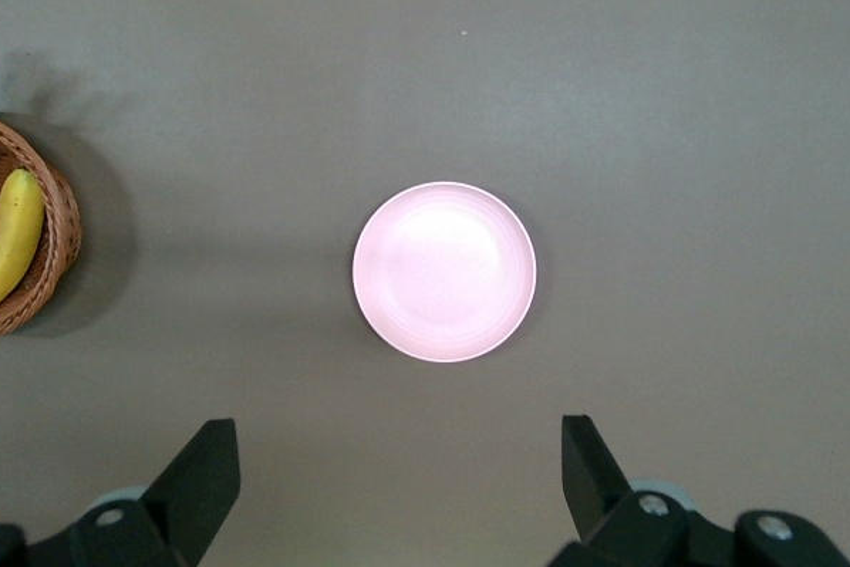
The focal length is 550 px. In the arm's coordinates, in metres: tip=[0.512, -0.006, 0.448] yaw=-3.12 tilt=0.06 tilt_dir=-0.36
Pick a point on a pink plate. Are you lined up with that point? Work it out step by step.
Pink plate: at (444, 255)
Where the gripper would land: (445, 245)
Gap right in the image ≈ -0.002 m
Gap up in the image ≈ -0.011 m
Image right, in the arm's axes = (cos(yaw), sin(yaw)) = (cos(-3.12), sin(-3.12)) = (-1.000, -0.022)
Image up, in the arm's axes = (-sin(yaw), cos(yaw)) = (0.022, -1.000)
Move = gap right × image right + gap up × image up = -0.002 × (-1.000, -0.022) + (-0.011) × (0.022, -1.000) = (0.002, 0.011) m
Target = tip + move = (0.512, -0.006) + (0.002, 0.011) = (0.514, 0.005) m
Distance to move = √(0.002² + 0.011²) = 0.011 m
Lined up (within 0.02 m)? 0.011 < 0.02, so yes
